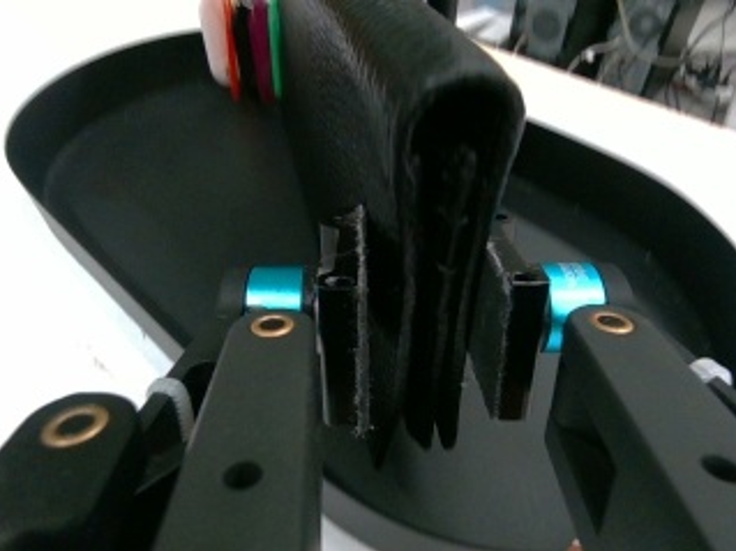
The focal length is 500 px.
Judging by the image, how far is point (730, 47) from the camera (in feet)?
5.602

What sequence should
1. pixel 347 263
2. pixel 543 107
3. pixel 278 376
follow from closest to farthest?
pixel 278 376
pixel 347 263
pixel 543 107

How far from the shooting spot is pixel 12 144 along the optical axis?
19.6 centimetres

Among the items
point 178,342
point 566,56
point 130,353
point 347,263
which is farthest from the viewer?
point 566,56

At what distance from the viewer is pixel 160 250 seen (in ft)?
0.634

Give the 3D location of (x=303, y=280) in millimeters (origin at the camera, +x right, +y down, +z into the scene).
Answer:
(-12, 1, 90)

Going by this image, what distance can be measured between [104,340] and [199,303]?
0.032m

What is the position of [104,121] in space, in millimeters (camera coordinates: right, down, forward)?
(-132, -78, 252)

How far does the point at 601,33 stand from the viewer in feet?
4.435

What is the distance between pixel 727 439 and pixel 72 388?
0.166 meters

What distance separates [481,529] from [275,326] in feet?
0.275

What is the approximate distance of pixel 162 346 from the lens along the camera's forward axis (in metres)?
0.155

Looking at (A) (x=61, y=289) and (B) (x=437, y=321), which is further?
(A) (x=61, y=289)

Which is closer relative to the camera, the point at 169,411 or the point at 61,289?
the point at 169,411

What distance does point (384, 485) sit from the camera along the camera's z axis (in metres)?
0.132

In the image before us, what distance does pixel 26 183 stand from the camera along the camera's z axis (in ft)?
0.627

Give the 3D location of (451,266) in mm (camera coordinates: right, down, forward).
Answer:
(14, -2, 88)

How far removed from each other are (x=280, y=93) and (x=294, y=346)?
206 millimetres

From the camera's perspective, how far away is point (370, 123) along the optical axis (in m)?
0.093

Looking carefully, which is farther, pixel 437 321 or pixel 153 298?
pixel 153 298

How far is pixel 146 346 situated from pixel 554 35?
1.407 meters

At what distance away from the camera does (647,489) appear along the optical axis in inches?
2.02

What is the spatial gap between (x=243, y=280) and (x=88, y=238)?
0.140m
